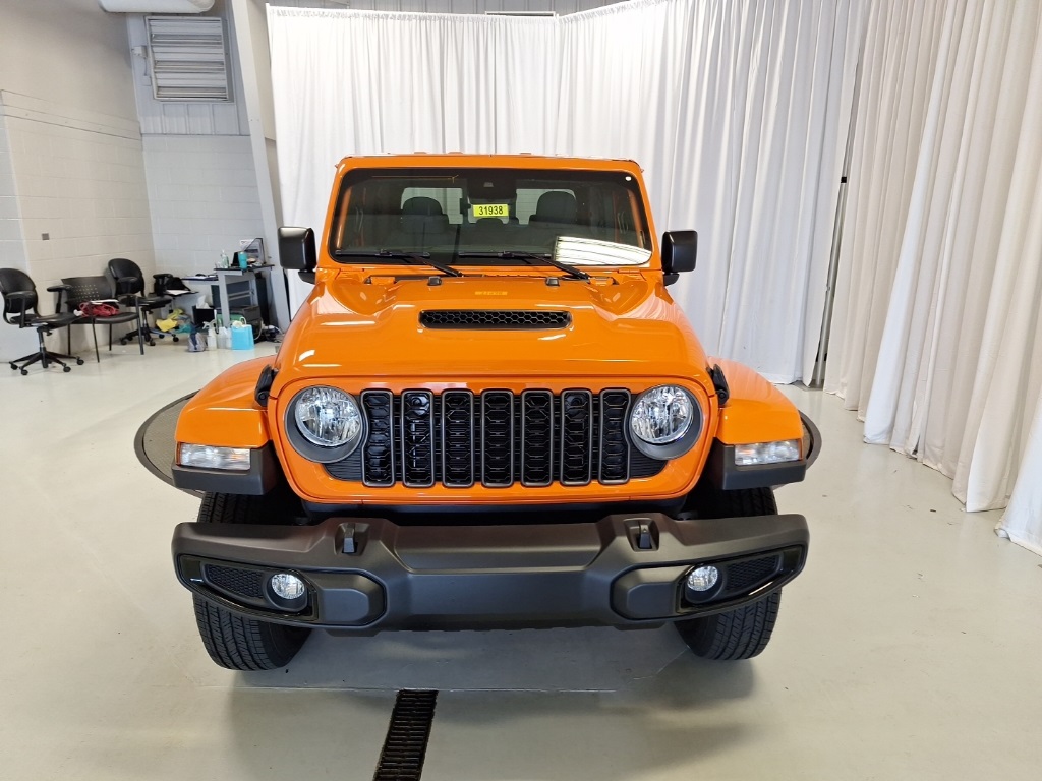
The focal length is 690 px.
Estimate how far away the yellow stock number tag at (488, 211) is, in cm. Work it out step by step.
Edge pixels: (472, 211), (509, 211)
True size ~ 17.1 cm
Size in pixels = 509 - 472 = 37 px
Depth = focal length * true size / size in pixels = 690 * 17.1 / 37 = 318.9 cm
